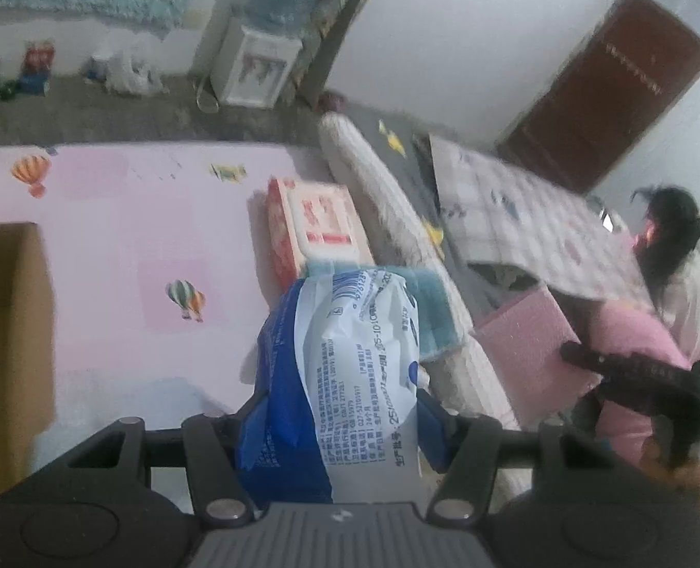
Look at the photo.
When the spot at x=544, y=387 and the spot at x=107, y=170 are compared by distance to the camera, the closer is the spot at x=544, y=387.
The camera is separated from the spot at x=243, y=278 by 42.2 centimetres.
The range from the camera to the spot at x=341, y=137 is 56.7 centimetres.
